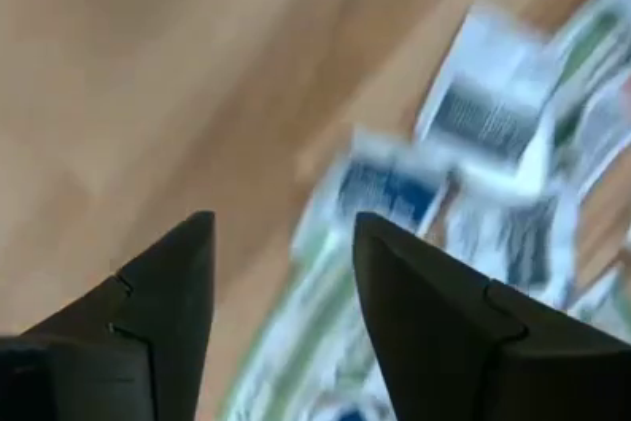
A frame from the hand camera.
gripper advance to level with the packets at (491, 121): 0.077 m.
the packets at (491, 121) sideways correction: 0.078 m right.
